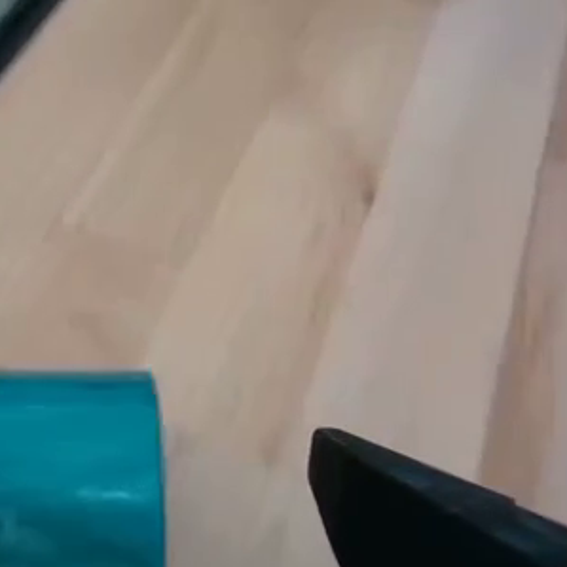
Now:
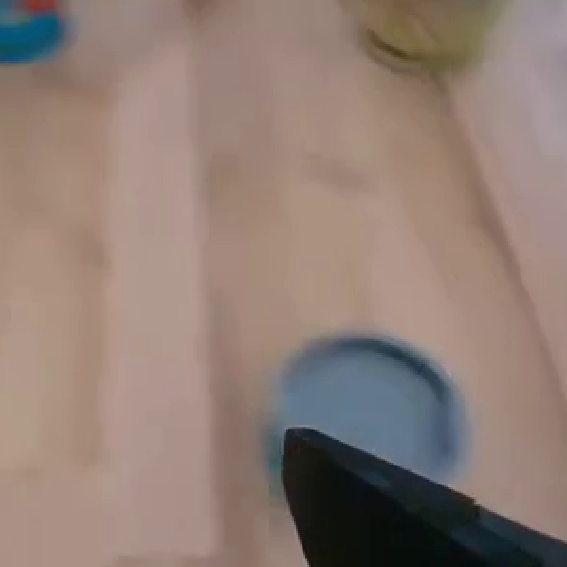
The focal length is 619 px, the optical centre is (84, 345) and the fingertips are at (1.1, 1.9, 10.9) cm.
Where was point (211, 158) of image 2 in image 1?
out of view
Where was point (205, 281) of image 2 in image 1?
[524, 265]
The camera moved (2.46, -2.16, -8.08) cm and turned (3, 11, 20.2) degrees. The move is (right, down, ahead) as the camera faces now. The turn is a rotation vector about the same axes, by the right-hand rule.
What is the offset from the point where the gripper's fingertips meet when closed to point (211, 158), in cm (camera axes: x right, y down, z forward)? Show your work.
Match in image 1: out of view, so can't triangulate
Depth: about 32.5 cm
Right of the camera = (x - centre x) * depth / focal length = (211 - 84) * 32.5 / 619 = 6.7 cm
Down from the camera = (y - centre y) * depth / focal length = (158 - 345) * 32.5 / 619 = -9.8 cm
Offset = (right, down, depth) - fingertips = (6.7, -9.8, 32.5) - (1.1, 1.9, 10.9) = (5.6, -11.7, 21.6) cm
Would closing now pinch that exact spot? no
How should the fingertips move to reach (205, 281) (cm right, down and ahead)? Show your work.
Match in image 1: (524, 265)
Lens distortion: small
Corrected for the turn = (524, 265) rotated by (-3, -11, -20.2) degrees = (322, 192)
Shift in x = 322 - 205 = 117 px
Pixels from centre = 322 - 84 = 238 px
Depth = (focal length * move right - pixels from centre * move ahead) / shift = (619 * 2.46 - 238 * (-8.08)) / 117 = (1522.74 - (-1923.04)) / 117 = 3445.78 / 117 = 29.5 cm
Right of the camera = (x - centre x) * depth / focal length = (205 - 84) * 29.5 / 619 = 5.8 cm
Down from the camera = (y - centre y) * depth / focal length = (281 - 345) * 29.5 / 619 = -3.1 cm
Offset = (right, down, depth) - fingertips = (5.8, -3.1, 29.5) - (1.1, 1.9, 10.9) = (4.7, -5.0, 18.6) cm
Would closing now pinch that exact spot? no
